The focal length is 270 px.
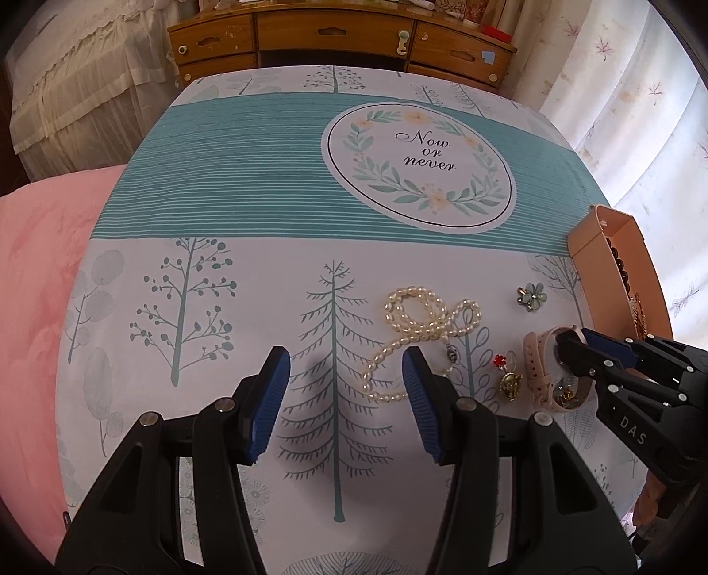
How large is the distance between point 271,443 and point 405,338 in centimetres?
10.0

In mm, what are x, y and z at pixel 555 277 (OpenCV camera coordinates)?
(185, 0, 190)

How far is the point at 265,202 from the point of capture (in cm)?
19.8

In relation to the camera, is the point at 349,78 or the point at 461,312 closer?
the point at 461,312

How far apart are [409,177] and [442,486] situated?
235 millimetres

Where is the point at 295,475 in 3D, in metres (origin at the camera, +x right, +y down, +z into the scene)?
(-0.028, 0.109, 0.119)

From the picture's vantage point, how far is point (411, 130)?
25.8 cm

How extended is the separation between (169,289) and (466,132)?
346 millimetres

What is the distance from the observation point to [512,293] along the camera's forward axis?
7.03 inches

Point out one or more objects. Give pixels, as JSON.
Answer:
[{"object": "pearl necklace", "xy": [425, 326]}, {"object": "pink bed", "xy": [34, 273]}]

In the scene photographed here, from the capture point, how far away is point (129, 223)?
0.601 feet

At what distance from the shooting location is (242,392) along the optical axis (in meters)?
0.084

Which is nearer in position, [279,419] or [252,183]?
[279,419]

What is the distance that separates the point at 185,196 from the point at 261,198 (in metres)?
0.073

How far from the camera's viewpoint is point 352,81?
1.016ft

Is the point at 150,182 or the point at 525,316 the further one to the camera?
the point at 150,182

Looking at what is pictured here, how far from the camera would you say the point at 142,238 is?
17.7 cm

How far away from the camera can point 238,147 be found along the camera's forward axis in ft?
0.751
